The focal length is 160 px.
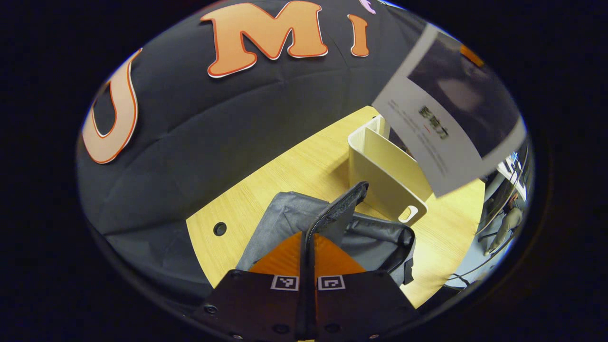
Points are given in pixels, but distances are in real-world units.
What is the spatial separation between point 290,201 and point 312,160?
221 millimetres

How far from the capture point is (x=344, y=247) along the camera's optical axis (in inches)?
12.50

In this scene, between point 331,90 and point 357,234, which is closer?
point 357,234

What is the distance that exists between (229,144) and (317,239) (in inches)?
15.60

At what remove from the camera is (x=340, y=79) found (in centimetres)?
49.7

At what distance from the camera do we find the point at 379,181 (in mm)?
305

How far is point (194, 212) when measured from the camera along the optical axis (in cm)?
46.1

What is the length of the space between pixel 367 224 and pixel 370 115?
2.247 ft

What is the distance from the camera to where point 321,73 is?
0.423 meters

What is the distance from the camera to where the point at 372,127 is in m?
0.381

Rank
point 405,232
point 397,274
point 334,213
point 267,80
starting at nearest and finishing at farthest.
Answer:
point 334,213 < point 397,274 < point 405,232 < point 267,80

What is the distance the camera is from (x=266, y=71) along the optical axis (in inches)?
12.05

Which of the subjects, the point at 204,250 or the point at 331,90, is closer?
the point at 204,250

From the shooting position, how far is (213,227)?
429 millimetres

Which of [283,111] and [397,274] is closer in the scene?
[397,274]

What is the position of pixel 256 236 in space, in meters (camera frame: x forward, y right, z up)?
(0.353, -0.122, -0.187)

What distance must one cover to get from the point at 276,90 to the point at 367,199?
44.6 cm

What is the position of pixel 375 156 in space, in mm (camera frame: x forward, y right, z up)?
(398, 205, 58)

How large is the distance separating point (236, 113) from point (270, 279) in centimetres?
41.2

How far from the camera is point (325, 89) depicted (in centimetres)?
49.4

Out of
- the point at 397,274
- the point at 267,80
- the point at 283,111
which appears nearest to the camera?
the point at 397,274

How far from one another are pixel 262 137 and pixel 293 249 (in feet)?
1.440

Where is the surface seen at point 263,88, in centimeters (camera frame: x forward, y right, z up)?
(34.3, -11.0, 26.6)
